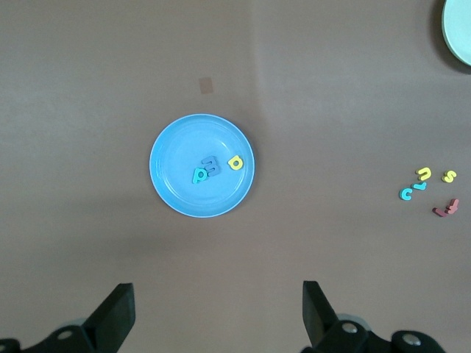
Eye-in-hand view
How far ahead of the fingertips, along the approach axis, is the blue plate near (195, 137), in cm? about 39.8 centimeters
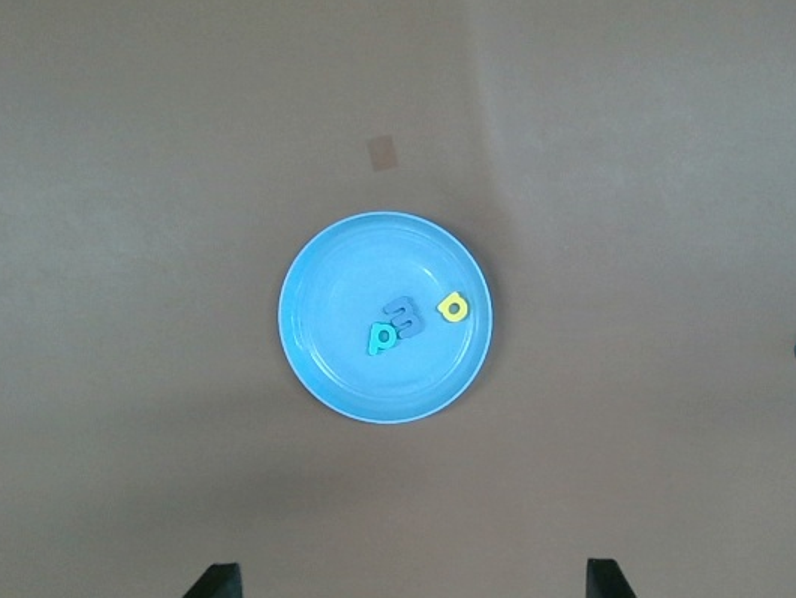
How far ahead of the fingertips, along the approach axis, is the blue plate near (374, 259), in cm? about 39.8 centimeters
